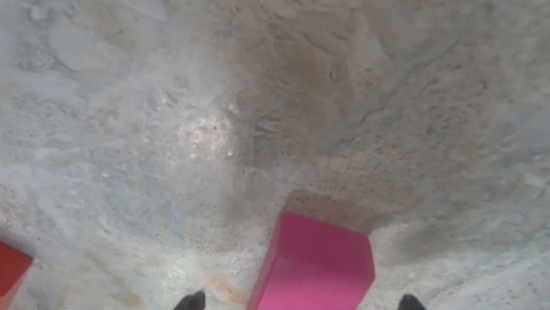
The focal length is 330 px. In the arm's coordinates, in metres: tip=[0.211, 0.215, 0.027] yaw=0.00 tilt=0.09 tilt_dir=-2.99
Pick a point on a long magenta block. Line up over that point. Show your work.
Long magenta block: at (303, 297)
Where the gripper would land: (301, 299)
Offset right in the picture ≈ 0.001 m
Offset up in the picture ≈ 0.001 m
Picture right, in the arm's axes = (cos(yaw), sin(yaw)) = (cos(0.00), sin(0.00)) = (1.000, 0.000)
Picture up, in the arm's axes = (-sin(yaw), cos(yaw)) = (0.000, 1.000)
Move = offset right · picture right + offset up · picture up = 0.001 · (1.000, 0.000) + 0.001 · (0.000, 1.000) = (0.001, 0.001) m
New position = tip + move = (0.211, 0.215) + (0.001, 0.001) = (0.212, 0.216) m
Distance to move = √(0.001² + 0.001²) = 0.001 m
Lined up already (within 0.02 m)? 0.001 < 0.02, so yes
